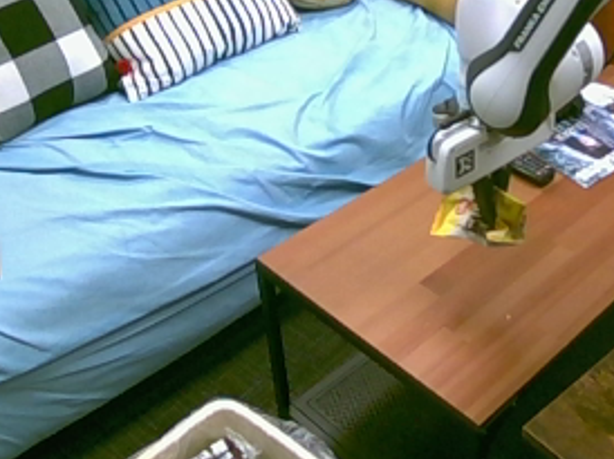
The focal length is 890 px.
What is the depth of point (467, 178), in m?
1.092
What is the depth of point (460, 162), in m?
1.075
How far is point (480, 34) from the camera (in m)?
1.000
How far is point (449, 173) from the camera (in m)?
1.065
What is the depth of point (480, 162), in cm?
109.9
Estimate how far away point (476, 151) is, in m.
1.088
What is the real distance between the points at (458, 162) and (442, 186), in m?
0.035
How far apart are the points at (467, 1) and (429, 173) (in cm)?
21.6
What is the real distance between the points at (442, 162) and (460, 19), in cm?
17.0
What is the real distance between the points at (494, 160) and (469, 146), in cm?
5.7
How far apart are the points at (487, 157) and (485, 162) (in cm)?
0.6
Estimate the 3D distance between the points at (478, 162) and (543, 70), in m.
0.239
